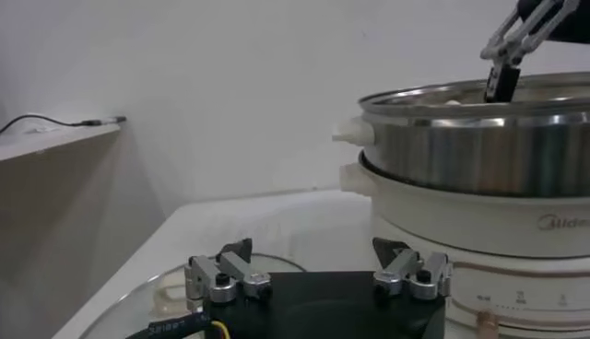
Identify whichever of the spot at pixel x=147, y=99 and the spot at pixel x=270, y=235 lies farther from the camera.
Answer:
Looks like the spot at pixel x=147, y=99.
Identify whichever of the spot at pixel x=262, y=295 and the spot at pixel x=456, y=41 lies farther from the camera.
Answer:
Looks like the spot at pixel x=456, y=41.
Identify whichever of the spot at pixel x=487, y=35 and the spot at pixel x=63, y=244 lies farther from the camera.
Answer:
Looks like the spot at pixel x=63, y=244.
